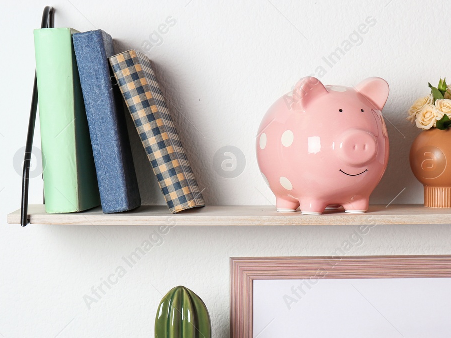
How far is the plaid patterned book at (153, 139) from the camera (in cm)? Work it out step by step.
Edges: (125, 51), (187, 209)
Physical span ≈ 20.4 cm
Span in the image = sqrt((187 - 125)^2 + (209 - 51)^2) = 170 px
Focal length ≈ 1820 px
Distance = focal length * physical span / span in the image = 1820 * 20.4 / 170 = 218.4 cm
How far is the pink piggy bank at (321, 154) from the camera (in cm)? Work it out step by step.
Edges: (313, 77), (313, 214)
Physical span ≈ 16.3 cm
Span in the image = 214 - 77 = 137 px
Distance = focal length * physical span / span in the image = 1820 * 16.3 / 137 = 216.5 cm
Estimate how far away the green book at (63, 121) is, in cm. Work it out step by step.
Edges: (60, 27), (72, 212)
Physical span ≈ 21.8 cm
Span in the image = sqrt((72 - 60)^2 + (212 - 27)^2) = 185 px
Distance = focal length * physical span / span in the image = 1820 * 21.8 / 185 = 214.5 cm
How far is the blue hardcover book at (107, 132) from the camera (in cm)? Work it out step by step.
Edges: (91, 31), (122, 211)
Physical span ≈ 21.7 cm
Span in the image = sqrt((122 - 91)^2 + (211 - 31)^2) = 183 px
Distance = focal length * physical span / span in the image = 1820 * 21.7 / 183 = 215.8 cm
